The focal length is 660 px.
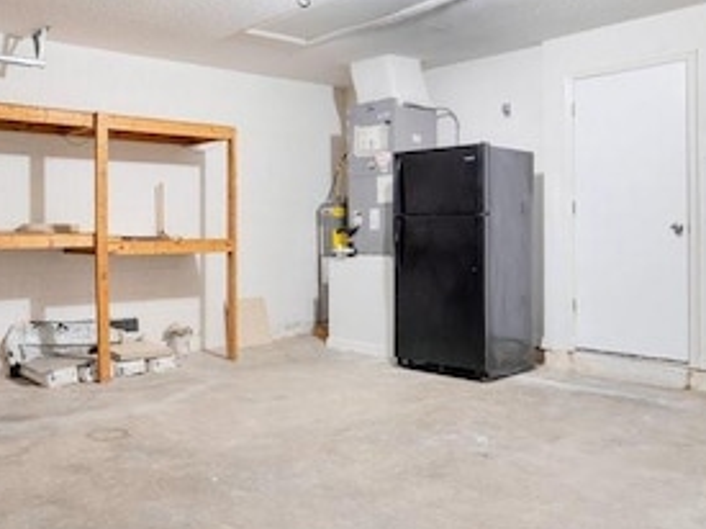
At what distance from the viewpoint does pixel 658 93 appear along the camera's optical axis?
4.73 meters

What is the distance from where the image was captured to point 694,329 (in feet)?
15.3

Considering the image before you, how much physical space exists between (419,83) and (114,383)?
11.3 ft

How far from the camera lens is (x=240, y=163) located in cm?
557

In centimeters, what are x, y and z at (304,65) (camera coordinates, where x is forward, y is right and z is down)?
(549, -45, -169)

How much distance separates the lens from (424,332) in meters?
4.85

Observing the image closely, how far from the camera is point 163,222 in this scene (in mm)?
5019

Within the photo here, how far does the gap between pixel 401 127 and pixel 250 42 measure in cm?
138

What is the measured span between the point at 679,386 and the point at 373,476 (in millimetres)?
2743

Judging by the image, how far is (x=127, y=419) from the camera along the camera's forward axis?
10.6 feet

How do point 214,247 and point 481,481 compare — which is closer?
point 481,481

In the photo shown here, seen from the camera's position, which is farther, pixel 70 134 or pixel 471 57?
pixel 471 57

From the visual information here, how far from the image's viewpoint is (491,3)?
4207 millimetres

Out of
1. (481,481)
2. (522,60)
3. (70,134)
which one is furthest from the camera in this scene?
(522,60)

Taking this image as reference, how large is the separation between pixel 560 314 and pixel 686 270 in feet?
2.76

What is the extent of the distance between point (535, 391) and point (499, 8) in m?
2.37

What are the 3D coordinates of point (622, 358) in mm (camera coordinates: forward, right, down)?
(4935, 1698, 600)

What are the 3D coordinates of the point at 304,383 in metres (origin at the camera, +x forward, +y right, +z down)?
(4.24, -0.35, 0.74)

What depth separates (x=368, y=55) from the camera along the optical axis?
17.6ft

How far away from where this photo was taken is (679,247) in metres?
4.70

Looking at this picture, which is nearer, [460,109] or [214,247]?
[214,247]

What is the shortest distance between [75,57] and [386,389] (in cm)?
313

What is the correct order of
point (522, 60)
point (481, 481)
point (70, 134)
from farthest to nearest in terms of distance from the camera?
point (522, 60) > point (70, 134) > point (481, 481)
